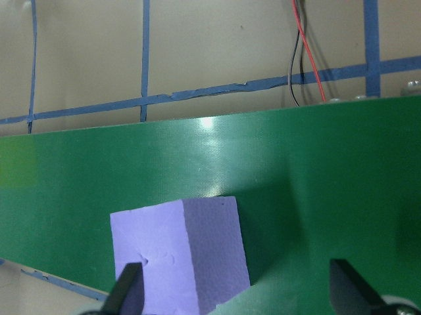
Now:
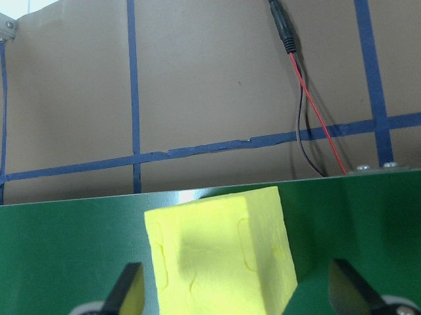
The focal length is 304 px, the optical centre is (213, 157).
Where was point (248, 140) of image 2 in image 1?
[244, 83]
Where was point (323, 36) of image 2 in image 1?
out of view
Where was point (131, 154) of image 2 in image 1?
[140, 96]
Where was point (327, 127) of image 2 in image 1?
[320, 71]
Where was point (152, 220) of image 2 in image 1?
moved
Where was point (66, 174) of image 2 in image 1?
[83, 114]
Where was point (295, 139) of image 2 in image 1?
[287, 83]
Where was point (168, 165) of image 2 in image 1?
[170, 107]
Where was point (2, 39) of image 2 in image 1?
out of view
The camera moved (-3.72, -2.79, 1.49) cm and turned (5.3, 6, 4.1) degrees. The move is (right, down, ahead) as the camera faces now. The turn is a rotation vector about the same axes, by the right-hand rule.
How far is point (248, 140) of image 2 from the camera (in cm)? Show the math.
Same point in image 1: (244, 83)
Lens distortion: small
Corrected for the turn = (244, 83) rotated by (-5.3, -6, -4.1) degrees = (208, 112)
Shift in x = 208 - 248 = -40 px
Pixels from centre = 208 - 213 = -5 px
Depth = (focal length · move right - pixels from centre · move ahead) / shift = (304 · (-3.72) - (-5) · 1.49) / (-40) = (-1130.88 - (-7.45)) / (-40) = -1123.43 / (-40) = 28.1 cm
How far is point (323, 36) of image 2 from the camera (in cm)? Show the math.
Same point in image 1: out of view, so can't triangulate
Estimated depth ≈ 26.0 cm
